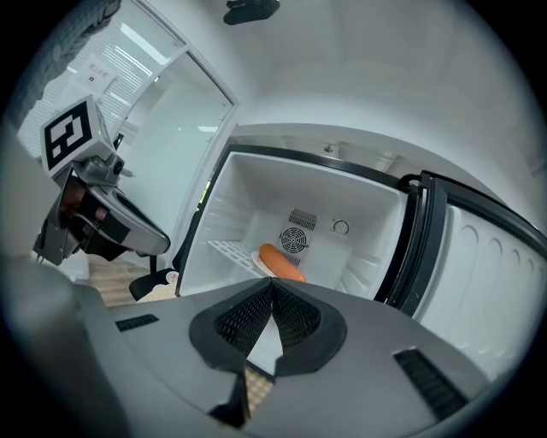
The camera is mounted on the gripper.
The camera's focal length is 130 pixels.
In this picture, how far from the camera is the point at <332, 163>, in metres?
0.204 metres.
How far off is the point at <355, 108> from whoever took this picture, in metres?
0.979 metres.
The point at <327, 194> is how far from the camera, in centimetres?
29.9 centimetres.
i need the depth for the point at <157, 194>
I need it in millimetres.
1064 millimetres.
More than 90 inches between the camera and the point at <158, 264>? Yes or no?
No.
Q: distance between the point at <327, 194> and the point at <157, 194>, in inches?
60.5 inches.
